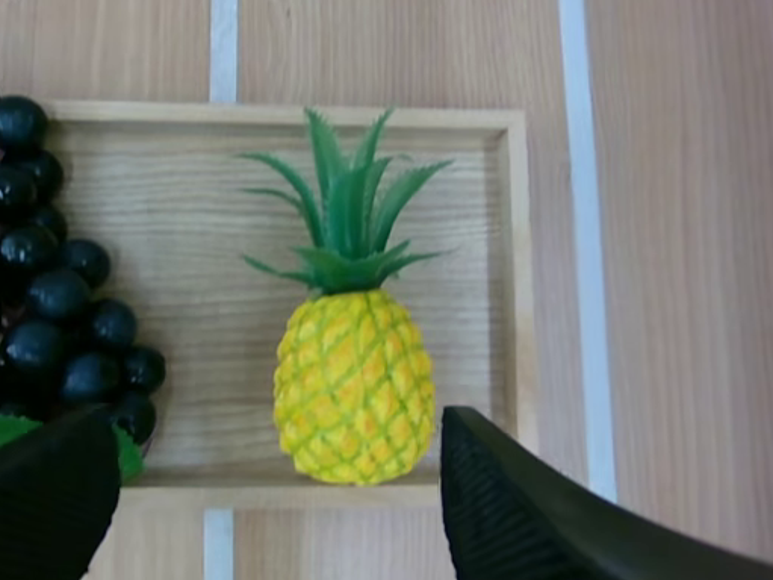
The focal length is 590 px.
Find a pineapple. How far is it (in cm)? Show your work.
Pixel: (353, 376)
Edge pixels: (340, 482), (346, 158)
Size in pixels = √((346 - 340)² + (482 - 158)²) = 324 px
Actual size ≈ 10.9 cm
Distance = focal length × actual size / size in pixels = 590 × 10.9 / 324 = 19.8 cm
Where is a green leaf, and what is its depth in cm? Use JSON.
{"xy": [410, 180], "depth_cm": 20.3}
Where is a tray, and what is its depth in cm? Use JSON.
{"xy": [155, 173], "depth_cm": 25.1}
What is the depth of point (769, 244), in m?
0.27
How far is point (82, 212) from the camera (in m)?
0.25
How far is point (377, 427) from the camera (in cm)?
18.7
